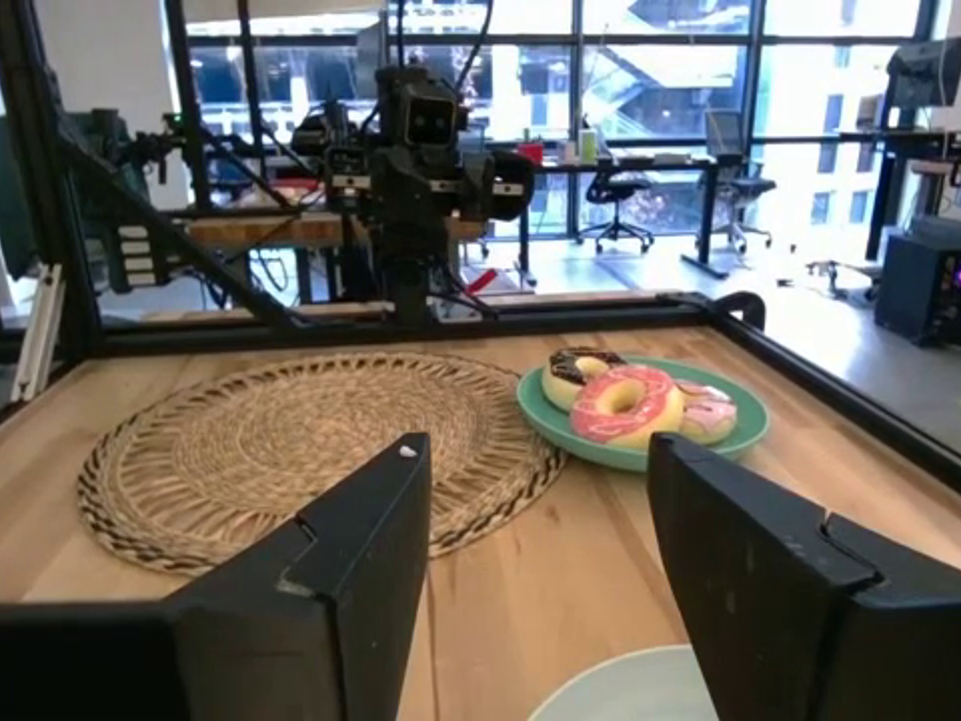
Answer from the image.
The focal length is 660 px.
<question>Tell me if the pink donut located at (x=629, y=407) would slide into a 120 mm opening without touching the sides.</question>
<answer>Yes</answer>
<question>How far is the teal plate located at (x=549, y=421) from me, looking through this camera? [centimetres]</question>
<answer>51.8 cm</answer>
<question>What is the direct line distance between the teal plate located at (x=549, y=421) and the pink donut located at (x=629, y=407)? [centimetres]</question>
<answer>6.4 cm</answer>
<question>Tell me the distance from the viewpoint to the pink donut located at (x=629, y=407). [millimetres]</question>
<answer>498 mm</answer>
